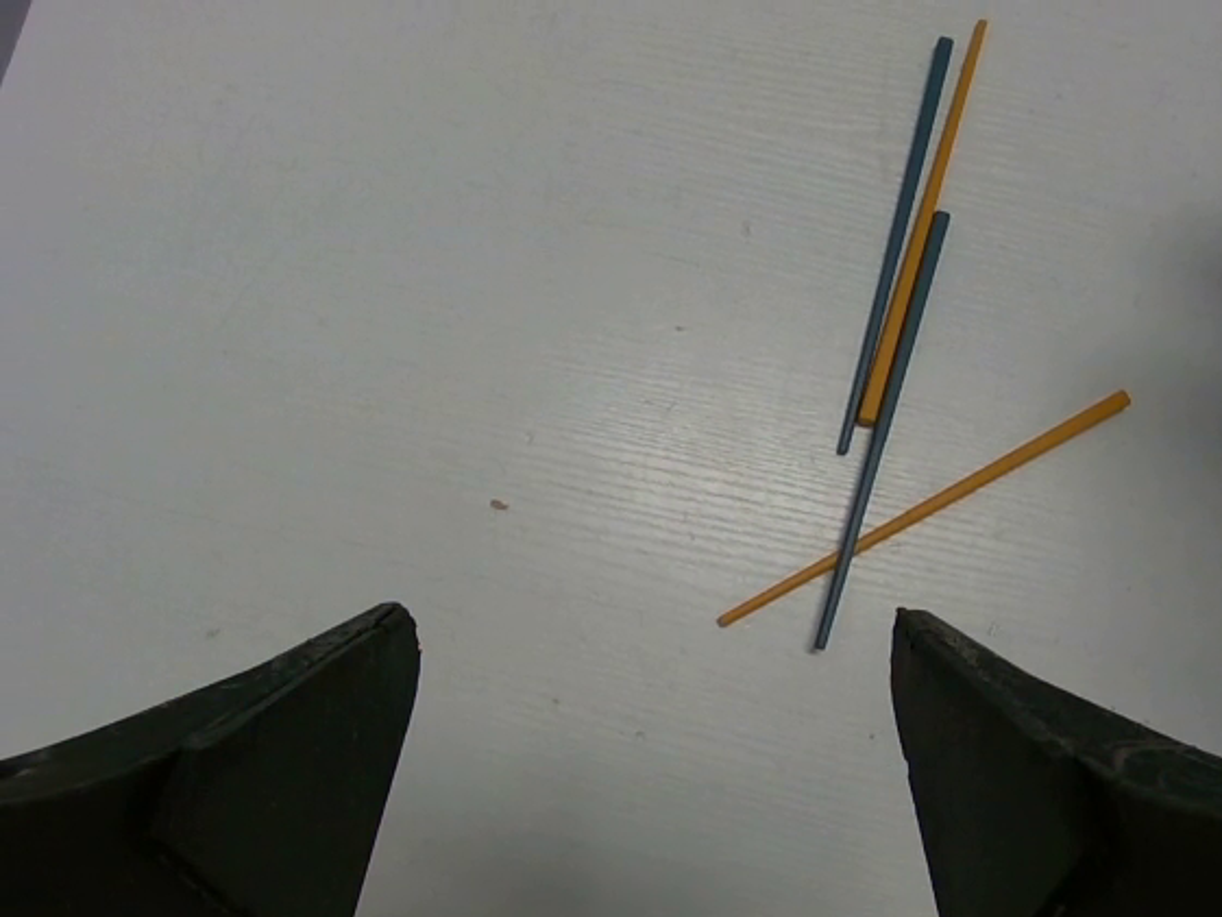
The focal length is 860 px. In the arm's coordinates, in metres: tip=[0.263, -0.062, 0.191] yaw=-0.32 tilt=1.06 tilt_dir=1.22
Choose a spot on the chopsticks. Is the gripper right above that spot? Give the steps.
Chopsticks: pixel (900, 286)
Spot straight below the gripper: (643, 657)
Gap right in the picture ≈ 0.101 m
Gap up in the picture ≈ 0.148 m
Picture right, in the arm's axes = (cos(yaw), sin(yaw)) = (cos(-0.32), sin(-0.32)) = (0.949, -0.315)
Picture up, in the arm's axes = (-sin(yaw), cos(yaw)) = (0.315, 0.949)
Move = gap right * picture right + gap up * picture up = 0.101 * (0.949, -0.315) + 0.148 * (0.315, 0.949) = (0.142, 0.109) m
Target = tip + move = (0.263, -0.062) + (0.142, 0.109) = (0.405, 0.047) m
Length of the move = sqrt(0.142^2 + 0.109^2) = 0.179 m
Lined up (within 0.02 m)? 0.179 >= 0.02, so no
